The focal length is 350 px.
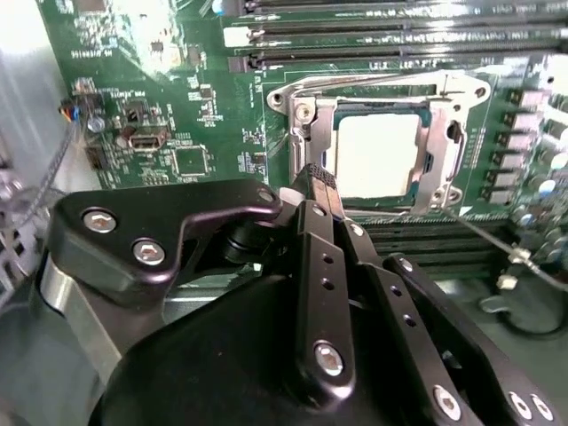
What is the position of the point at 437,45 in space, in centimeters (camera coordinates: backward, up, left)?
(-15.0, 7.1, -6.6)

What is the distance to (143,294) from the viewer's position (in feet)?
0.230

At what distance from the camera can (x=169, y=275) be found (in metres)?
0.072

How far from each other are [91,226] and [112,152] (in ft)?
0.396

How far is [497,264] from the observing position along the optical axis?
0.691 ft

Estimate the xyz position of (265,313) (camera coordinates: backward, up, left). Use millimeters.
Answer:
(-77, -23, 4)

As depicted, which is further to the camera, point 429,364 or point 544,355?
point 544,355

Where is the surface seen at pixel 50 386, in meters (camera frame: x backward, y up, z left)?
(-0.177, -0.090, 0.119)

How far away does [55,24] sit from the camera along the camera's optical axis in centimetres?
14.6

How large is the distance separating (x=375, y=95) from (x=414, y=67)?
0.020 m

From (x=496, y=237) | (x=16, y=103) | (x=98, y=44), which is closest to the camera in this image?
(x=98, y=44)

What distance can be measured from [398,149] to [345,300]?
108 millimetres

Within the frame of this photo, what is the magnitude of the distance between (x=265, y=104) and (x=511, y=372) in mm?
136

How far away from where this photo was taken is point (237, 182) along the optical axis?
0.369 ft

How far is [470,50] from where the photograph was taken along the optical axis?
0.151 meters

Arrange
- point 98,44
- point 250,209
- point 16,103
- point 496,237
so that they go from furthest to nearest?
1. point 496,237
2. point 16,103
3. point 98,44
4. point 250,209

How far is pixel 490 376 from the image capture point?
3.30 inches

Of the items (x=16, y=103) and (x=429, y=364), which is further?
(x=16, y=103)

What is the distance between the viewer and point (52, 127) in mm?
183

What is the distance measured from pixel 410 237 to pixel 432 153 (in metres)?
0.061

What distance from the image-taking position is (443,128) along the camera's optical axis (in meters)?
0.155

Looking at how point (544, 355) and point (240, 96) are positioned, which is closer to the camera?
point (240, 96)

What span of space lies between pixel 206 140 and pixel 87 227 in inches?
4.35
